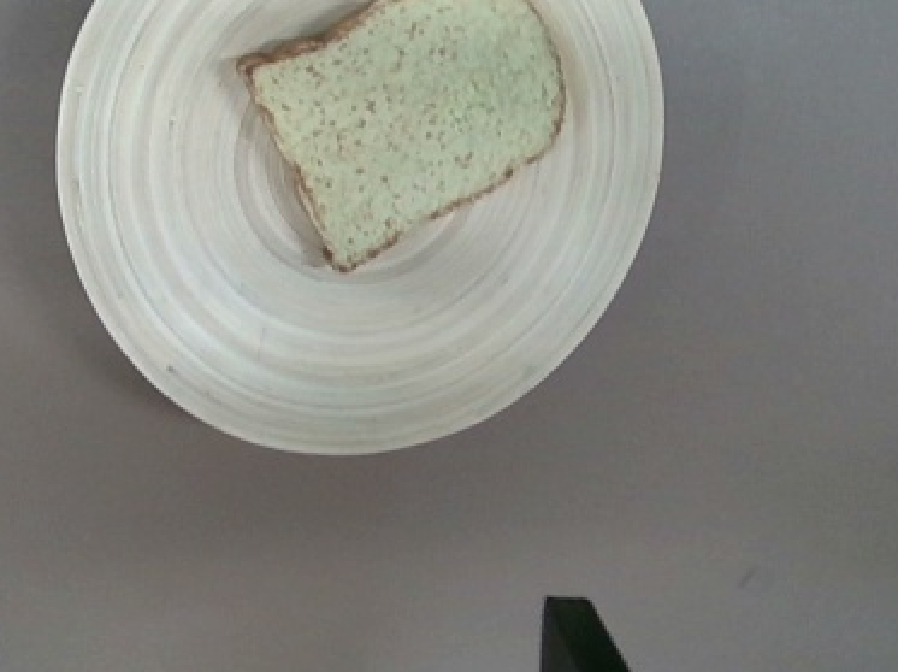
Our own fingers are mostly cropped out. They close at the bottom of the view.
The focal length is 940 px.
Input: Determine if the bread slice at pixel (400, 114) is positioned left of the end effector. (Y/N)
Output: N
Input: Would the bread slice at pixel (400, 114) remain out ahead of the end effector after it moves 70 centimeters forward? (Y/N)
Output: N
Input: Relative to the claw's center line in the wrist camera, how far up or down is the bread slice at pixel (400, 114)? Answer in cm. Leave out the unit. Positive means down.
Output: -12.6
